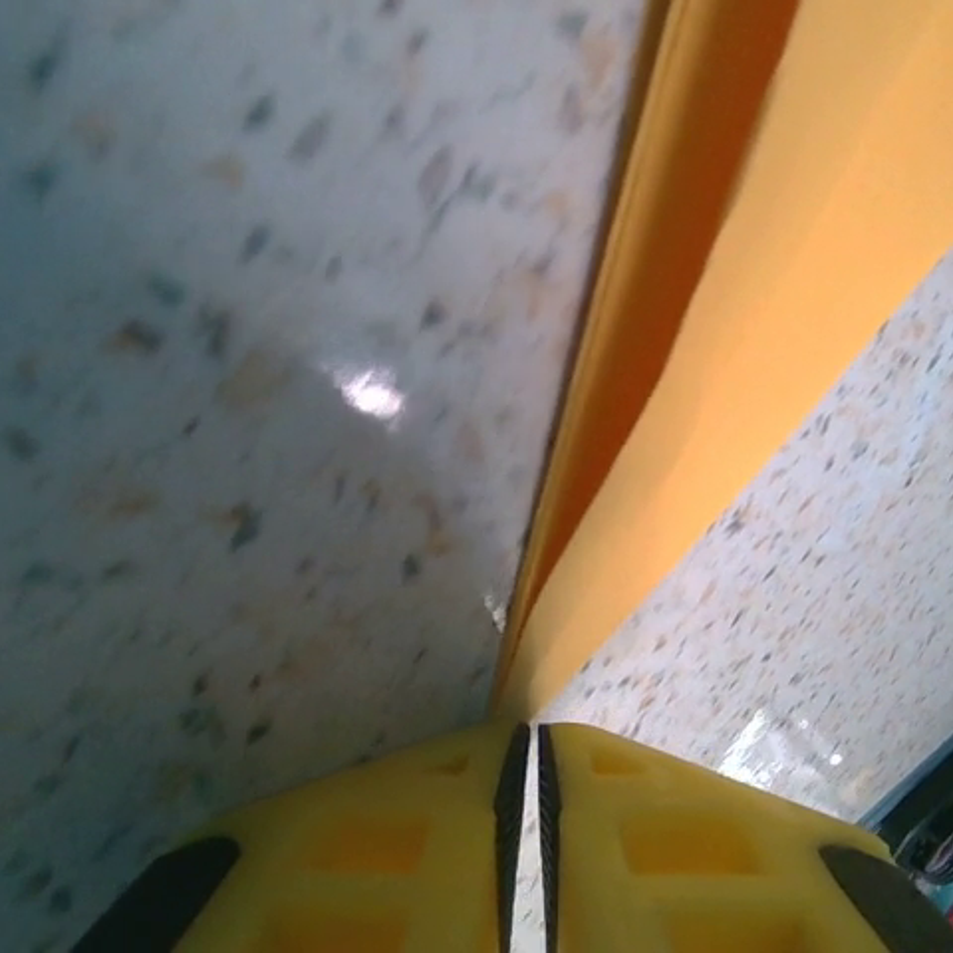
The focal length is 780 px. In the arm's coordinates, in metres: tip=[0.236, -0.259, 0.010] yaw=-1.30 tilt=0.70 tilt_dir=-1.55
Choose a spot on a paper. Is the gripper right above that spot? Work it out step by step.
Paper: at (834, 221)
Where the gripper would land: (526, 759)
Gap right in the picture: about 0.044 m
Gap up in the picture: about 0.055 m
Picture right, in the arm's axes = (cos(yaw), sin(yaw)) = (cos(-1.30), sin(-1.30)) = (0.267, -0.964)
Picture up, in the arm's axes = (-sin(yaw), cos(yaw)) = (0.964, 0.267)
Move = gap right * picture right + gap up * picture up = 0.044 * (0.267, -0.964) + 0.055 * (0.964, 0.267) = (0.065, -0.028) m
Goal = tip + move = (0.236, -0.259) + (0.065, -0.028) = (0.301, -0.287) m
Distance to move = sqrt(0.065^2 + (-0.028)^2) = 0.071 m
Lined up (within 0.02 m)? 0.071 >= 0.02, so no
